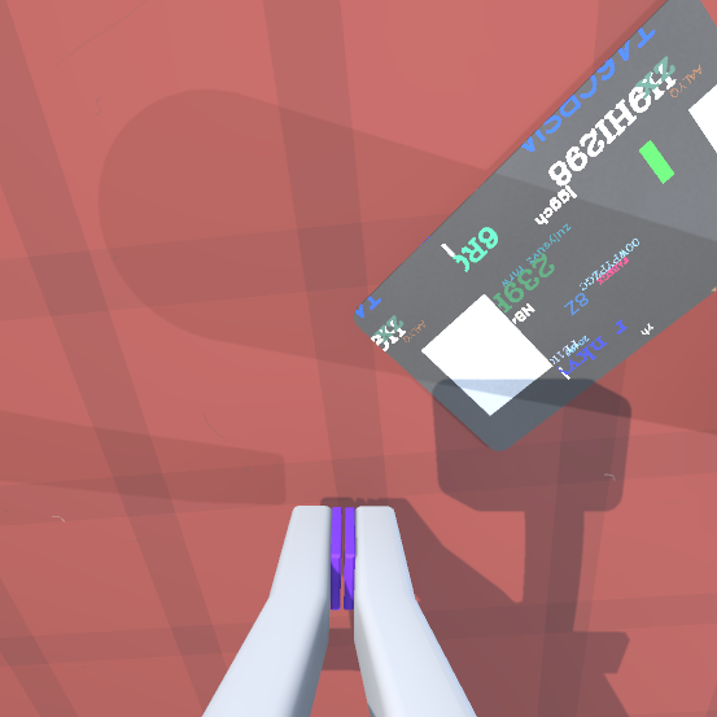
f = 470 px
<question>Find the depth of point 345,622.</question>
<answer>15 cm.</answer>
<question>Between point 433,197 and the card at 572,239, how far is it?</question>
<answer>3 cm.</answer>
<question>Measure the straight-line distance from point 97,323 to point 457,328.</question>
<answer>8 cm.</answer>
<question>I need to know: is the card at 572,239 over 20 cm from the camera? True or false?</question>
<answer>False.</answer>
